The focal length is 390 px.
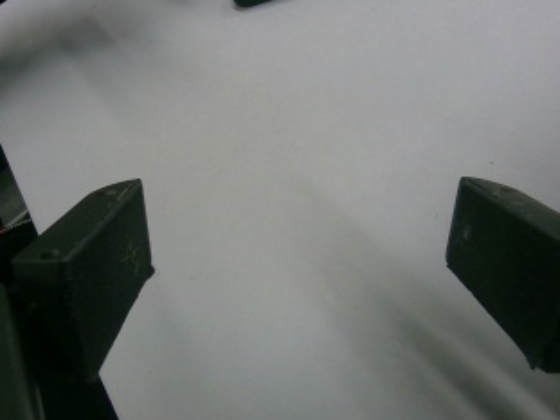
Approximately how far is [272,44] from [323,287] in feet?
0.572

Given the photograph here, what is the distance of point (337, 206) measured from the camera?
17.9 centimetres

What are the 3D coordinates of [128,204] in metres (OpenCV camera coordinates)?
(-0.034, -0.001, 0.088)

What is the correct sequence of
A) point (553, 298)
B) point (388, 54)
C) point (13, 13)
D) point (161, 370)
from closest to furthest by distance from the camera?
point (553, 298), point (161, 370), point (388, 54), point (13, 13)

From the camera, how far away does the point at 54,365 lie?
0.228 feet

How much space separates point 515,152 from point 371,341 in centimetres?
10.1

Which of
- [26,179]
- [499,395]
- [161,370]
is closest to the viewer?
[499,395]

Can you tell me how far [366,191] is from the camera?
179mm

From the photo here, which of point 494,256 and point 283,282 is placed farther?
point 283,282

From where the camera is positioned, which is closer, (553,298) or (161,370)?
(553,298)

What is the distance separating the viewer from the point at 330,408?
0.137 meters

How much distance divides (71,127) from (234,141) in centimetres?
13.9

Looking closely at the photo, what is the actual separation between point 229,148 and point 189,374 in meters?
0.118

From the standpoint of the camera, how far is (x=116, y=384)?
0.165 m

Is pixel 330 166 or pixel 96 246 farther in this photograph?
pixel 330 166

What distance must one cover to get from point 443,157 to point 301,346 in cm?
10.3

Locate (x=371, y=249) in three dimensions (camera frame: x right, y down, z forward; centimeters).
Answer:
(3.8, 1.6, 16.4)

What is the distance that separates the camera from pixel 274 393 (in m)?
0.145

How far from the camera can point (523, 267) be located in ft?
0.254

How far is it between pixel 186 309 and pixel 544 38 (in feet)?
0.713

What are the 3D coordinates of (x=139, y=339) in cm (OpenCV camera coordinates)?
(-6.3, 5.8, 17.3)

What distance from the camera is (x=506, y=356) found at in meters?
0.130

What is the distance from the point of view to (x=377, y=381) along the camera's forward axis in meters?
0.137
